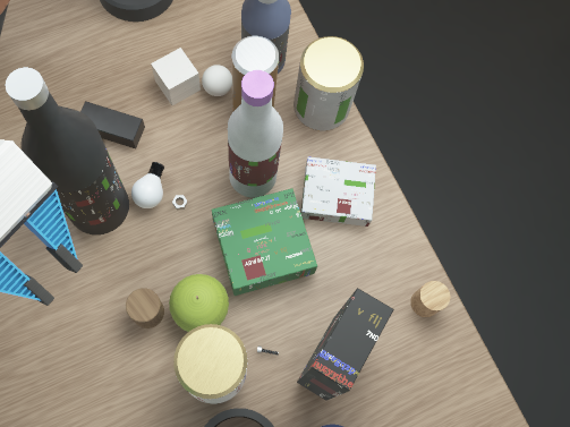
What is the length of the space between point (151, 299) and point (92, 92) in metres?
0.303

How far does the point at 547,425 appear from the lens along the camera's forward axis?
1388 mm

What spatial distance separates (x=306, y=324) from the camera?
0.792m

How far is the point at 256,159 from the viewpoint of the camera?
2.371 ft

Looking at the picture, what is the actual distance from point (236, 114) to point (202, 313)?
0.218 metres

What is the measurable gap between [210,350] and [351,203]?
10.33 inches

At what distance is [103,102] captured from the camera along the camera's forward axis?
86.7cm

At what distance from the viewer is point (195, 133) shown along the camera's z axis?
0.861 meters

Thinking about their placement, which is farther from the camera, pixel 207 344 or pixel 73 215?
pixel 73 215

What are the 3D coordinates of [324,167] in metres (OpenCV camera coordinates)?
(0.048, -0.057, 0.829)

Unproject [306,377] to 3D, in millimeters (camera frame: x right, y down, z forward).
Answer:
(22, 169, 686)

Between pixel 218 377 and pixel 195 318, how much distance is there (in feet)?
0.297

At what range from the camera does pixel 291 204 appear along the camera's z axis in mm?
796

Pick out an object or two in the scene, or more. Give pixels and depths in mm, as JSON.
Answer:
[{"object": "box", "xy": [264, 241], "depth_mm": 780}, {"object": "bulb", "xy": [149, 187], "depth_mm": 794}, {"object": "bottle", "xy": [268, 15], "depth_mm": 777}, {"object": "block", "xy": [115, 125], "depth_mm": 830}]

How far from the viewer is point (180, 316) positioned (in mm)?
733

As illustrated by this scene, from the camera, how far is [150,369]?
76.3cm
